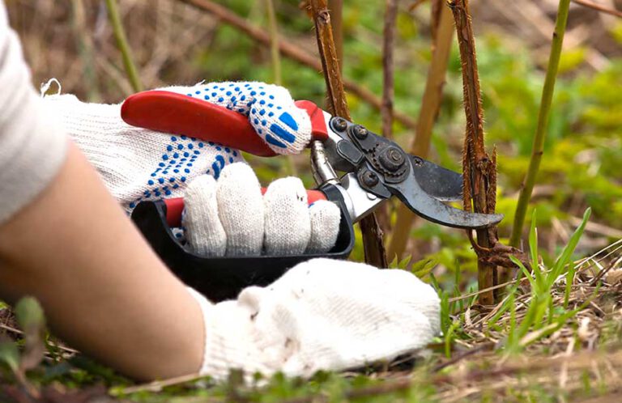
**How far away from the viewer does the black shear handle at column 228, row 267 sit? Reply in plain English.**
From the viewpoint of this photo, the black shear handle at column 228, row 267 is 66.8 cm away.

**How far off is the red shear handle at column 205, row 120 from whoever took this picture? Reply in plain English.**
The red shear handle at column 205, row 120 lies at roughly 71.4 cm from the camera.

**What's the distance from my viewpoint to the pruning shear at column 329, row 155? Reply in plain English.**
Looking through the camera, the pruning shear at column 329, row 155 is about 73.8 cm away.

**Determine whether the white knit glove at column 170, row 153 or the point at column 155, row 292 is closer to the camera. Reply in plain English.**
Measured from the camera, the closer of the white knit glove at column 170, row 153 and the point at column 155, row 292 is the point at column 155, row 292.

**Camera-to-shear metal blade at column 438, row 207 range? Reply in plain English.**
The distance between the lens and the shear metal blade at column 438, row 207 is 73.4 cm.

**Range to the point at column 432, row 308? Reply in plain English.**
The z-distance from the camera to the point at column 432, row 308 is 65.7 cm.

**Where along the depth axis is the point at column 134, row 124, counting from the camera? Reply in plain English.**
The distance from the camera to the point at column 134, row 124 comes out to 71.9 cm.

